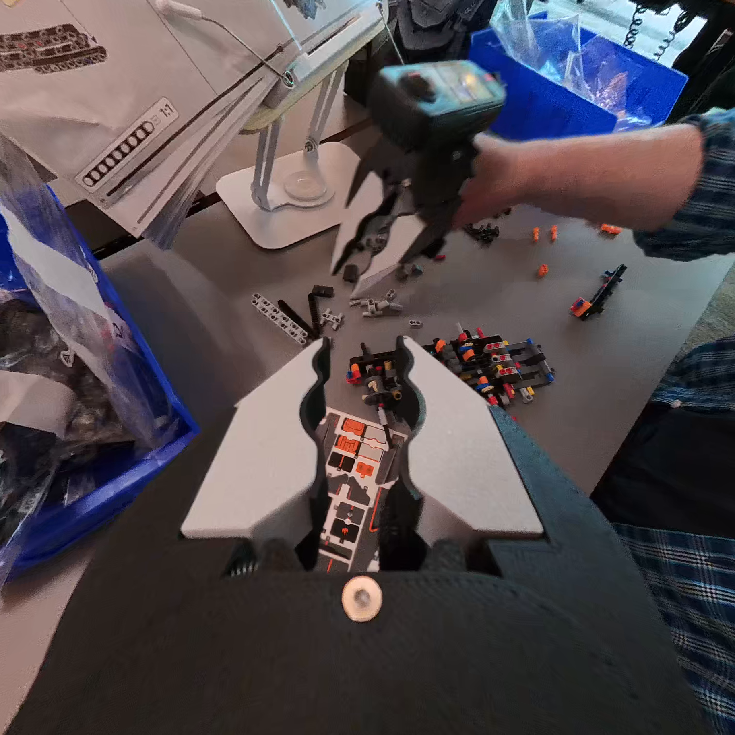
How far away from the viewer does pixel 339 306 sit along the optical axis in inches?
15.73

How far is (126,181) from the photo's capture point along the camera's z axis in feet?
0.857

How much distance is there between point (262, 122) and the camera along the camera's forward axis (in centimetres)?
29.0

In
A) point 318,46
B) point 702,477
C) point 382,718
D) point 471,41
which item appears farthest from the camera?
point 471,41

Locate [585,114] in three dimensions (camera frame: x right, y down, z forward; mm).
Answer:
(313, -362, 478)

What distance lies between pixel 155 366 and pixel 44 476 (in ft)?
0.356

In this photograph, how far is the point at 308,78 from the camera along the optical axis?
0.312m

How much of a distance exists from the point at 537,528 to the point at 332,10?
470 mm

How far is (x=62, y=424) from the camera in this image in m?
0.244

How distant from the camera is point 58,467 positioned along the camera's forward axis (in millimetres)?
248

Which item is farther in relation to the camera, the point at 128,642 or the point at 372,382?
the point at 372,382

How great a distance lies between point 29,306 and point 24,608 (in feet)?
0.789

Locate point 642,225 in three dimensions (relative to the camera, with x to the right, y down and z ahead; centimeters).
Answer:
(27.1, -13.9, 32.6)

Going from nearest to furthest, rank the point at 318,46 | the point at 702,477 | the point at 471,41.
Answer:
the point at 702,477 → the point at 318,46 → the point at 471,41

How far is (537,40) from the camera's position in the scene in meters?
0.542

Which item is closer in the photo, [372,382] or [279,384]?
[279,384]

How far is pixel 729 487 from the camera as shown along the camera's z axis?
0.861ft

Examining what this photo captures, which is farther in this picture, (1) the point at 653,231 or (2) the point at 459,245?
(2) the point at 459,245

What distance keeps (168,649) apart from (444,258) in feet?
1.531

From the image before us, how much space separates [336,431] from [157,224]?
0.253 meters

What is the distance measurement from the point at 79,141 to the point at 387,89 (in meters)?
0.226

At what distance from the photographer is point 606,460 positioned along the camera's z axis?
0.338 m

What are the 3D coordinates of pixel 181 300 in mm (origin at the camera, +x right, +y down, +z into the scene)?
(-221, -78, 384)
